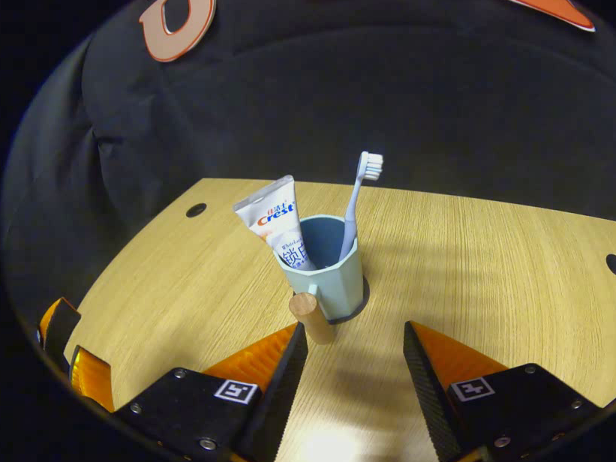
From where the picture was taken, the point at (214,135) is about 49.8 centimetres away.
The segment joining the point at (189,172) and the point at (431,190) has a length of 64.6 centimetres.
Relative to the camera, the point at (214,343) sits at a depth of 29.7 centimetres.
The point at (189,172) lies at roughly 64.0 centimetres from the camera.
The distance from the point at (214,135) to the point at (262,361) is 54.9 centimetres.
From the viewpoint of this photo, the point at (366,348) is 24.8 centimetres away.
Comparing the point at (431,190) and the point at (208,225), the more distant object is the point at (208,225).
